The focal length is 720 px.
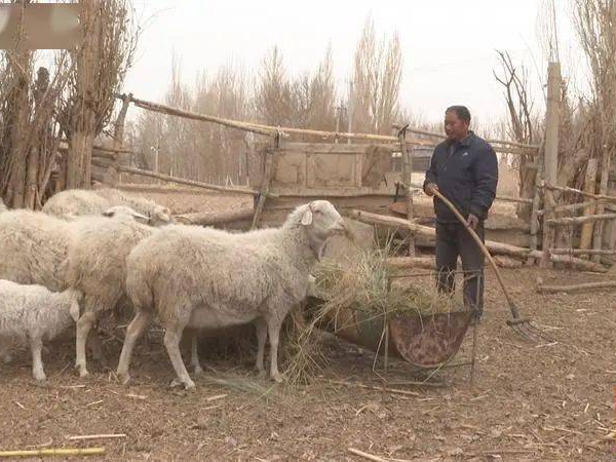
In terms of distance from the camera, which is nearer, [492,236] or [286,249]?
[286,249]

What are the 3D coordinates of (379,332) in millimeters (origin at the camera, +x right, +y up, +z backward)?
(507, -720, -5115)

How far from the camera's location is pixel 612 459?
4270 millimetres

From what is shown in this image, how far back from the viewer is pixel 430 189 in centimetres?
636

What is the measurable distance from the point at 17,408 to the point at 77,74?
4.79 metres

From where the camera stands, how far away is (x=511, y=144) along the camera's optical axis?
452 inches

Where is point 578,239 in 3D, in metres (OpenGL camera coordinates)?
(4.36, -0.14, -11.71)

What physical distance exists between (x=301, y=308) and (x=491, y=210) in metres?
8.45

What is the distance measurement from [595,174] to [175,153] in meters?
14.6

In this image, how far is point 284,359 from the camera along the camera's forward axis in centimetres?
559

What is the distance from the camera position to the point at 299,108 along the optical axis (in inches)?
908

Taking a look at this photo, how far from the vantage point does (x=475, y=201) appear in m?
6.36

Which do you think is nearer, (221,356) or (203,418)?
(203,418)

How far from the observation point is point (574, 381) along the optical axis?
18.5 feet

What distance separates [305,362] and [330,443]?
106 cm

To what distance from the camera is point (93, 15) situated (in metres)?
8.24

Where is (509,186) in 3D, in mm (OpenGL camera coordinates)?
(6473, 1435, -23232)

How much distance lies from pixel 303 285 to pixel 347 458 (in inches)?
64.8

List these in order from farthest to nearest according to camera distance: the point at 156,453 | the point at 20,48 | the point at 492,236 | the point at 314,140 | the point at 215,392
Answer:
the point at 314,140, the point at 492,236, the point at 20,48, the point at 215,392, the point at 156,453

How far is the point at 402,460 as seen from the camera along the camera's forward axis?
4077 millimetres

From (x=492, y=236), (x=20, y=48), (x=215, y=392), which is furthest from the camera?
(x=492, y=236)

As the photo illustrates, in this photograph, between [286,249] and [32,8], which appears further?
[32,8]

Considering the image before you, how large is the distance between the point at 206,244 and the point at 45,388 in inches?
59.6
